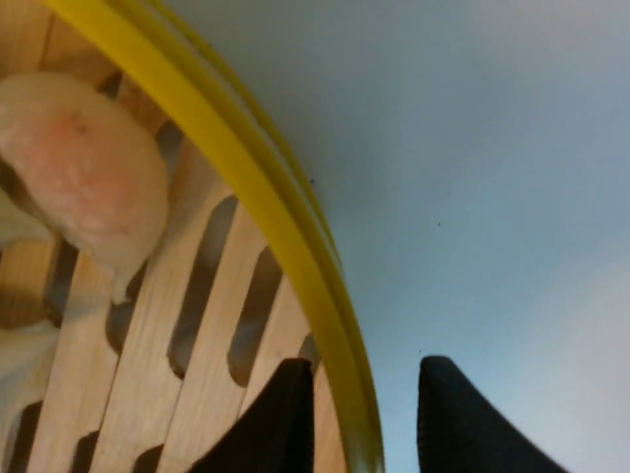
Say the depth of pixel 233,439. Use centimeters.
8.6 cm

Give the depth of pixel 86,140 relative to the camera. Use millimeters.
105 mm

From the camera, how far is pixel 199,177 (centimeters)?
12.7 cm

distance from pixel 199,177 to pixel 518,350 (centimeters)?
10.0 cm

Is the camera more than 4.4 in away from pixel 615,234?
Yes

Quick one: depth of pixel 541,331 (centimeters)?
16.3 cm

